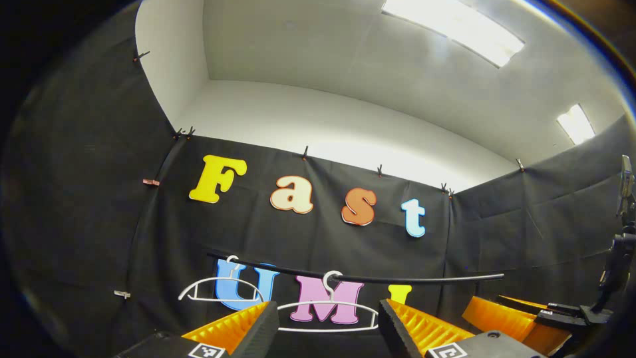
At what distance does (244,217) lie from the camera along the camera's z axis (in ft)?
3.42

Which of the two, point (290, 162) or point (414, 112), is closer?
point (290, 162)

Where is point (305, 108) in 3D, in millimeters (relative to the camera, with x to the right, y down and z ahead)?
(-141, -837, 2118)

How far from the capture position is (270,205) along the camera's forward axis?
1.10 metres

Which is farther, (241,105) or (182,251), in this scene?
(241,105)

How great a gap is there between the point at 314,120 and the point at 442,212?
1506 millimetres

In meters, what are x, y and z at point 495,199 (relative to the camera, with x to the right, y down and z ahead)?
(1.006, 0.094, 0.898)

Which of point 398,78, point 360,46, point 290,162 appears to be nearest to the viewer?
point 290,162

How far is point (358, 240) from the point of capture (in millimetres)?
1071

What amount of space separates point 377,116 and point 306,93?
0.83 meters

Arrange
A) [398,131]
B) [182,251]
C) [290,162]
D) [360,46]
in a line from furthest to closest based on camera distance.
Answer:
[398,131] > [360,46] > [290,162] > [182,251]

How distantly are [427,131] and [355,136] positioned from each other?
2.798ft

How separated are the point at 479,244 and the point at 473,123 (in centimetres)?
187.6

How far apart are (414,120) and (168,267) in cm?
261.2

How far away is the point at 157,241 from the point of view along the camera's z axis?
0.88m

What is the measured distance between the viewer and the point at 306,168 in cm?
127.9

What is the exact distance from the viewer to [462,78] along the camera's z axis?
4.841 feet

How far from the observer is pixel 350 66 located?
184.1 cm

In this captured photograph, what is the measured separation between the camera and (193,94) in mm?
2057

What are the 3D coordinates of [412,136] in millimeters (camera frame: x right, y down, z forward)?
(977, -525, 2035)

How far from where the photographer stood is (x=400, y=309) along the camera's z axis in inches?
4.72

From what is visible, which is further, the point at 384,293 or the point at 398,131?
the point at 398,131

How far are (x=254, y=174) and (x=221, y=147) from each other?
0.34 metres
